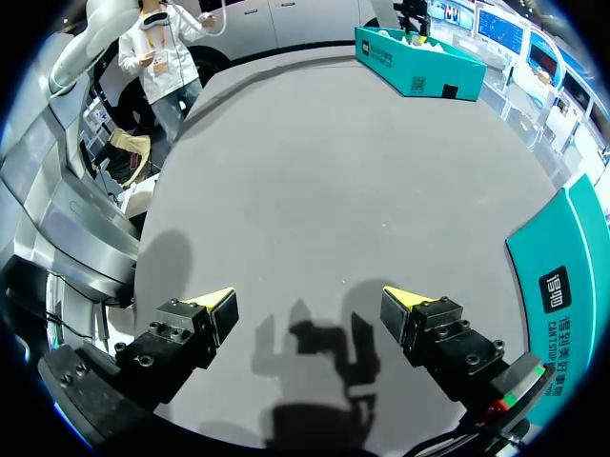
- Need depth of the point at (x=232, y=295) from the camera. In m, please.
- 0.10 meters
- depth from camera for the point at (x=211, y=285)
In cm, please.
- 23 centimeters
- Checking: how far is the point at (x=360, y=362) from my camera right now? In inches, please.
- 7 inches
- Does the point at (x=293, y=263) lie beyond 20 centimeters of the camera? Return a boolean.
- True
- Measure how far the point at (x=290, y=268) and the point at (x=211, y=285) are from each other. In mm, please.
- 110 millimeters
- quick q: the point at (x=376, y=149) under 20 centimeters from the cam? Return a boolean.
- False
